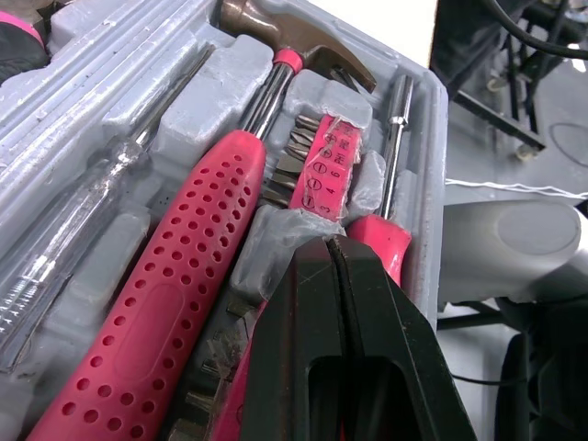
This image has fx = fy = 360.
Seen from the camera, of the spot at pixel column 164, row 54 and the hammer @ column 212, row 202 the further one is the spot at pixel column 164, row 54.
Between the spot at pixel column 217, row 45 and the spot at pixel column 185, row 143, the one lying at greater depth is the spot at pixel column 217, row 45.
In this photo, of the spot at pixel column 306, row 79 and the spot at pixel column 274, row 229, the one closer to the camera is the spot at pixel column 274, row 229.
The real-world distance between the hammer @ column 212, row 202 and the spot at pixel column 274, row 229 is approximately 1.9 cm.
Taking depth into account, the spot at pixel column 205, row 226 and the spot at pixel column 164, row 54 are 6.6 cm apart.
